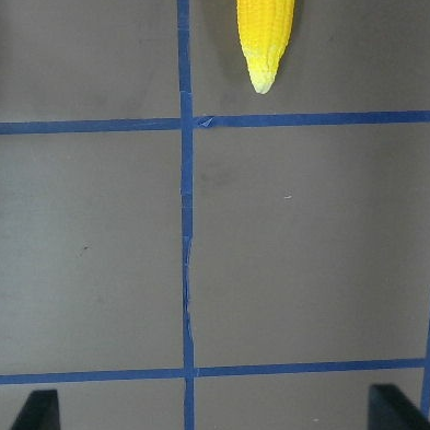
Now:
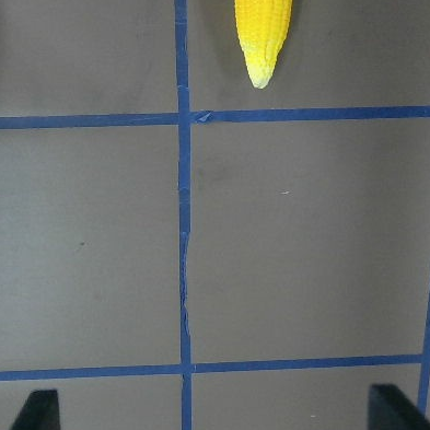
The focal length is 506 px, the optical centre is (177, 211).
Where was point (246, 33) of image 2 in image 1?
[248, 39]
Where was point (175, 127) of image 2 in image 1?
[178, 132]
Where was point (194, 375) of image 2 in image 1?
[196, 379]
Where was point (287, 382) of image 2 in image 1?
[289, 386]
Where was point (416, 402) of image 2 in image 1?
[418, 405]
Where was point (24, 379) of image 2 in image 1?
[28, 382]
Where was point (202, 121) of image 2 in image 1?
[205, 126]
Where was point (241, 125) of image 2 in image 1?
[243, 130]
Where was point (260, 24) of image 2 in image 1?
[262, 30]
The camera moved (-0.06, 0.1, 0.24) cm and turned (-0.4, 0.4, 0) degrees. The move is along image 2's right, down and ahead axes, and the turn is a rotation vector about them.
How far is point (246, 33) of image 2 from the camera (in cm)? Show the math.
Match in image 1: (248, 39)
Lens distortion: small
Corrected for the turn = (248, 39) rotated by (0.4, -0.4, 0) degrees = (245, 35)
Parallax in y = 35 − 33 = 2 px, too small to triangulate
Estimated depth ≈ 38.5 cm
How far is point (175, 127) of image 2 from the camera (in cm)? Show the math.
Match in image 1: (178, 132)
Lens distortion: small
Corrected for the turn = (178, 132) rotated by (0.4, -0.4, 0) degrees = (174, 128)
Parallax in x = 174 − 175 = -1 px, too small to triangulate
Estimated depth ≈ 43.4 cm
